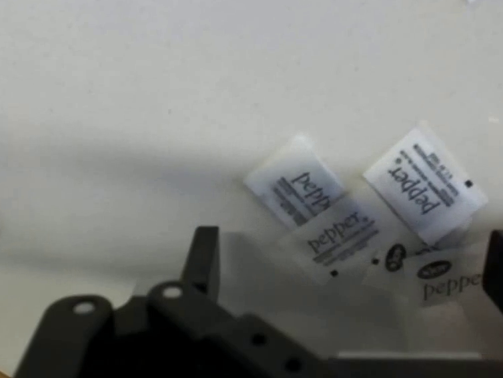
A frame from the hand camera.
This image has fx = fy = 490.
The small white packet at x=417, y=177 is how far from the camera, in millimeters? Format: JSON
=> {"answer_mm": 164}
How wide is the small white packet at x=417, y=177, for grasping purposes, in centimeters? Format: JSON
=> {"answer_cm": 2.6}
